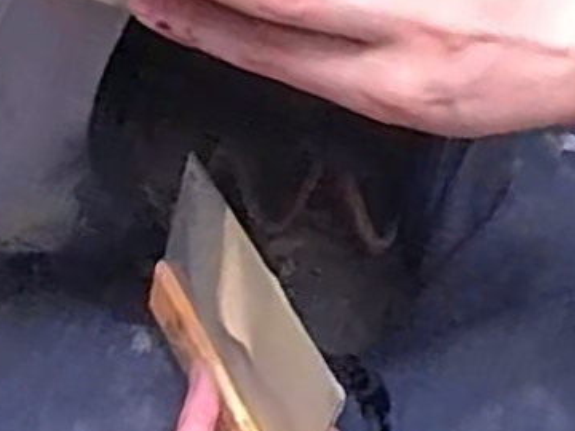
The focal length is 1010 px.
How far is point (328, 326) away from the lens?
34.97 inches

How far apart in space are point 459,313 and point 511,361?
0.037m

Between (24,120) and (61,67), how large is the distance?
0.043 m

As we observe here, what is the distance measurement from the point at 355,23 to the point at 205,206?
0.735 feet

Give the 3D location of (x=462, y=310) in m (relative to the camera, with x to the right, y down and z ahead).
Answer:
(0.094, 0.051, 0.562)

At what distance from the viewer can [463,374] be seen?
0.550 metres

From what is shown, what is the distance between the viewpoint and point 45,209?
1.772 feet

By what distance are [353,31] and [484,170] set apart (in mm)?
314

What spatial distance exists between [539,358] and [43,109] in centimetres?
28.8

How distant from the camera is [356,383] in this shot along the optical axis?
1.833 feet

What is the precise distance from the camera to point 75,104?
1.429ft

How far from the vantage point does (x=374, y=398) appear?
0.556 metres

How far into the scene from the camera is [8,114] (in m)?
0.415

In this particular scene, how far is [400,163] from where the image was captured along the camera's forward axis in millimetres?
841

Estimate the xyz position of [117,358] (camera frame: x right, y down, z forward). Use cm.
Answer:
(-10.3, 8.6, 61.5)

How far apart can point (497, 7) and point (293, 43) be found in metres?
0.062

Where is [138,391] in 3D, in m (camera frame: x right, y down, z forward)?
(-0.088, 0.103, 0.597)

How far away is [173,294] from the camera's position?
21.12 inches
